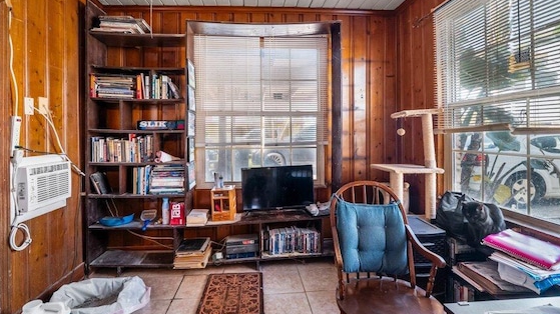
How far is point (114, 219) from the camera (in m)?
2.512
